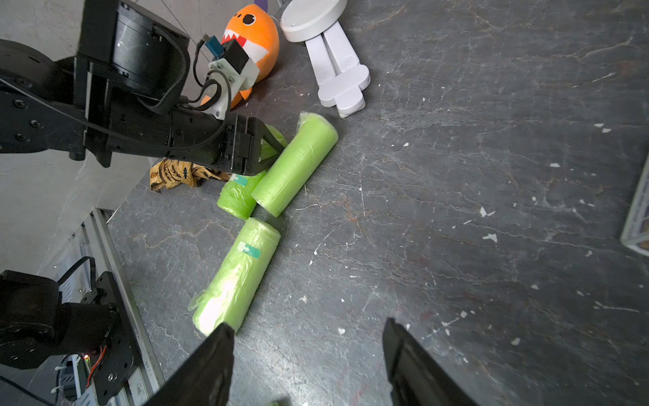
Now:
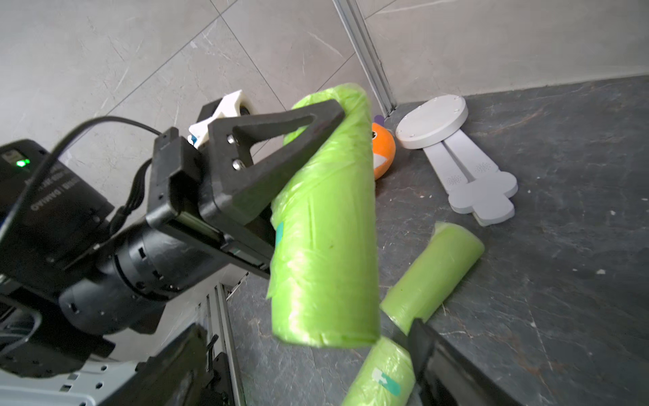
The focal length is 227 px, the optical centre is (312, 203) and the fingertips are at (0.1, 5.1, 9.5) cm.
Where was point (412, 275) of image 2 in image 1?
[278, 164]
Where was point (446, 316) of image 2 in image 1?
[306, 195]
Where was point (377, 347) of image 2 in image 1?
[244, 226]
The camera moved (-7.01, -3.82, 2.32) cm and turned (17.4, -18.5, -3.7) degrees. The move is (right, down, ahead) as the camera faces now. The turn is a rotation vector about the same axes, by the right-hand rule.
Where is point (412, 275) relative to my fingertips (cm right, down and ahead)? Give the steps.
Same point in image 1: (278, 164)
Lens distortion: small
With the camera's turn undone = (278, 164) rotated by (-17.4, 18.5, 3.7) degrees = (353, 234)
Disparity in x = 353 − 412 = -59 px
Pixels from centre = 353 − 312 = 41 px
Depth = (focal length × move right − pixels from centre × move ahead) / disparity = (227 × (-7.01) − 41 × 2.32) / (-59) = (-1591.27 − 95.12) / (-59) = -1686.39 / (-59) = 28.6 cm
Right of the camera ≈ 12.6 cm
Down from the camera ≈ 8.5 cm
Offset = (right, down, depth) − fingertips = (12.6, 8.5, 28.6) − (0.1, 5.1, 9.5) = (12.5, 3.4, 19.1) cm
Between the fingers? no
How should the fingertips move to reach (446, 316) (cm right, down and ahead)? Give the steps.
Same point in image 1: (306, 195)
Lens distortion: small
With the camera's turn undone = (306, 195) rotated by (-17.4, 18.5, 3.7) degrees = (381, 269)
Disparity in x = 381 − 446 = -65 px
Pixels from centre = 381 − 312 = 69 px
Depth = (focal length × move right − pixels from centre × move ahead) / disparity = (227 × (-7.01) − 69 × 2.32) / (-65) = (-1591.27 − 160.08) / (-65) = -1751.35 / (-65) = 26.9 cm
Right of the camera ≈ 16.0 cm
Down from the camera ≈ 12.5 cm
Offset = (right, down, depth) − fingertips = (16.0, 12.5, 26.9) − (0.1, 5.1, 9.5) = (15.9, 7.4, 17.4) cm
Between the fingers? no
